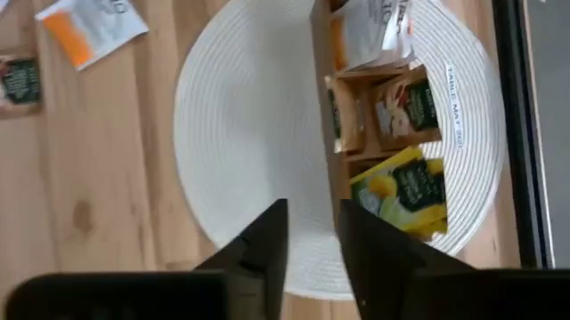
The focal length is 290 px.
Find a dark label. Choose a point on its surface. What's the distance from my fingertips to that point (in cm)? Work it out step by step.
Where the fingertips would meet: at (317, 211), depth: about 10.9 cm
Dark label: at (20, 79), depth: about 28.0 cm
Ahead = object depth - fingertip depth = 28.0 - 10.9 = 17.1 cm
Right of the fingertips: about -27.1 cm
Down from the fingertips: about -9.8 cm
Straight-line distance = sqrt(ahead^2 + right^2 + down^2) = sqrt(17.1^2 + (-27.1)^2 + (-9.8)^2) = 33.5 cm
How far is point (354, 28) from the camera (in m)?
0.257
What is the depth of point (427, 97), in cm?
24.3
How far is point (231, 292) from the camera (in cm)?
3.6
